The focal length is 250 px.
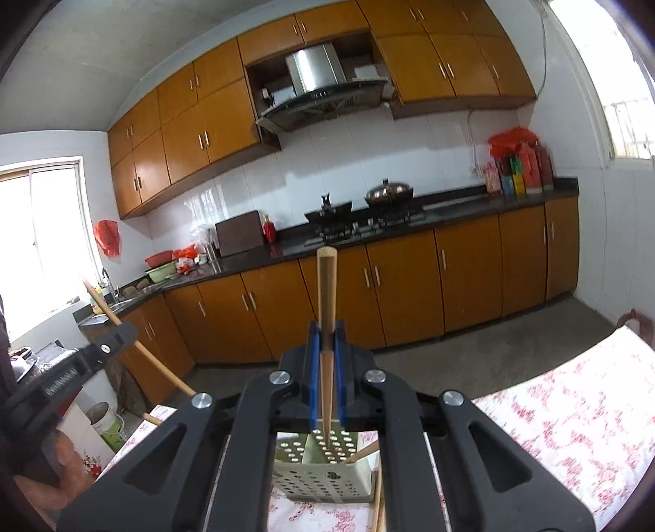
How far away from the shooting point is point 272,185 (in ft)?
5.943

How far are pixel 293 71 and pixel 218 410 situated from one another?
1.799 metres

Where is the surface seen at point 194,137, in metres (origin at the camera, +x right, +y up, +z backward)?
(-0.923, 0.909, -1.417)

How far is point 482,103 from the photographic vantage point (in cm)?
123.1

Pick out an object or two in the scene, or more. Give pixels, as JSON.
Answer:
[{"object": "floral-clothed counter", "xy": [573, 409]}]

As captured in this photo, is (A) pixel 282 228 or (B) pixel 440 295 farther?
(A) pixel 282 228

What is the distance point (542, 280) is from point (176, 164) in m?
2.627

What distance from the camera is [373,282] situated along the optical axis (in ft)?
4.386

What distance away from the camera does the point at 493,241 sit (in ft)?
3.818

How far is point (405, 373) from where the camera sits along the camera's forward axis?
125.1 centimetres

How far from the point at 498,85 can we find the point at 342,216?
1434 millimetres

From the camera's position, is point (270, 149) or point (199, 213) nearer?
point (270, 149)

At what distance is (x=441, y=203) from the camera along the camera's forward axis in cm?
163.4

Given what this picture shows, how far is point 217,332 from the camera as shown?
1596 millimetres

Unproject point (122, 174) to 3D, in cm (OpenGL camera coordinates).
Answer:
(-182.2, 82.8, -158.2)

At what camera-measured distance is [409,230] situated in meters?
1.224

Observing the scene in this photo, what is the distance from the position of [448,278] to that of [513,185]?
90.6 cm

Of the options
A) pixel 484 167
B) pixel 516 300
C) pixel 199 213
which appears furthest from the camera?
pixel 199 213
